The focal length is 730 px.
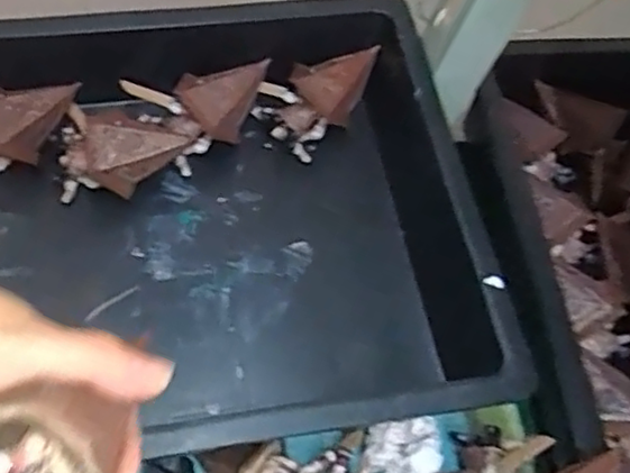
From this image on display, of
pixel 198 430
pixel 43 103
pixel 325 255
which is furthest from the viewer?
pixel 325 255

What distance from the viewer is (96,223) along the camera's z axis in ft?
1.771

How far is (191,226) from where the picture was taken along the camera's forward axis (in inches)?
21.78

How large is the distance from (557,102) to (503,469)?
31.3 centimetres

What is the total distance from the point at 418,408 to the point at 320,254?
0.524 feet

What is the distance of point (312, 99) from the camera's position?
56.7 centimetres

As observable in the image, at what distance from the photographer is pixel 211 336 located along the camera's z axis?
1.707ft

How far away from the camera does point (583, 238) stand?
606 mm

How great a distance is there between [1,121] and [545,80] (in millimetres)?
445

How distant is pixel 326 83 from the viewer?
1.844 feet

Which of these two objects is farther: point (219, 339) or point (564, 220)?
point (564, 220)

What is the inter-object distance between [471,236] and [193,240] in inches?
7.93

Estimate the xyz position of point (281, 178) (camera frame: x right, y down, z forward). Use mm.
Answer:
(-27, -47, 578)

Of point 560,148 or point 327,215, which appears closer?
point 327,215

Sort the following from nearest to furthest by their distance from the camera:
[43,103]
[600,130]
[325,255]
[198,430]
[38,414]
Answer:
[38,414] < [198,430] < [43,103] < [325,255] < [600,130]

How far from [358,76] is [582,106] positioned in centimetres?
19.7

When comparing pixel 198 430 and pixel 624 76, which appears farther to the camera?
pixel 624 76

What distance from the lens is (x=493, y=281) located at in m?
0.479

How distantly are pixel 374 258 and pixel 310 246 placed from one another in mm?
50

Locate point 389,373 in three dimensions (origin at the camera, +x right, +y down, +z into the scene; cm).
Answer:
(5.1, 9.6, 53.1)

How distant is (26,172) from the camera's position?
0.533 m

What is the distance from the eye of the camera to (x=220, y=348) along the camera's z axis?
1.701 ft

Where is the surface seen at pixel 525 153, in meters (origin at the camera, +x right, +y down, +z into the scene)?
(0.165, -0.067, 0.596)
